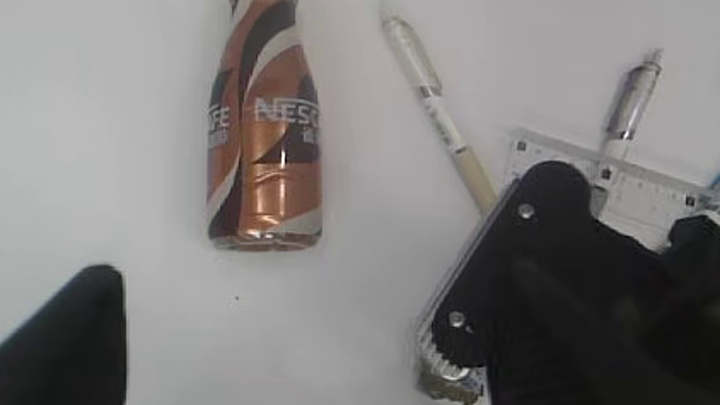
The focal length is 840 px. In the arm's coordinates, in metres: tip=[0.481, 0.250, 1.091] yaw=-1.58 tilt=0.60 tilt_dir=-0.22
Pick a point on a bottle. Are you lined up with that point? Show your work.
Bottle: at (265, 202)
Spot straight below the gripper: (209, 296)
Offset right in the image ≈ 0.022 m
Offset up in the image ≈ 0.043 m
Image right, in the arm's axes = (cos(yaw), sin(yaw)) = (cos(-1.58), sin(-1.58)) = (-0.009, -1.000)
Image up, in the arm's axes = (-sin(yaw), cos(yaw)) = (1.000, -0.009)
Move = offset right × image right + offset up × image up = 0.022 × (-0.009, -1.000) + 0.043 × (1.000, -0.009) = (0.043, -0.022) m
New position = tip + move = (0.481, 0.250) + (0.043, -0.022) = (0.524, 0.228) m
Length of the move = √(0.043² + (-0.022)²) = 0.048 m
Lined up (within 0.02 m)? 0.048 ≥ 0.02, so no
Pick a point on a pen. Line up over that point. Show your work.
Pen: at (420, 74)
Spot straight below the gripper: (209, 296)
Offset right in the image ≈ 0.113 m
Offset up in the image ≈ 0.122 m
Image right, in the arm's axes = (cos(yaw), sin(yaw)) = (cos(-1.58), sin(-1.58)) = (-0.009, -1.000)
Image up, in the arm's axes = (-sin(yaw), cos(yaw)) = (1.000, -0.009)
Move = offset right × image right + offset up × image up = 0.113 × (-0.009, -1.000) + 0.122 × (1.000, -0.009) = (0.121, -0.114) m
New position = tip + move = (0.481, 0.250) + (0.121, -0.114) = (0.602, 0.136) m
Length of the move = √(0.121² + (-0.114)²) = 0.166 m
Already lined up (within 0.02 m)? 0.166 ≥ 0.02, so no
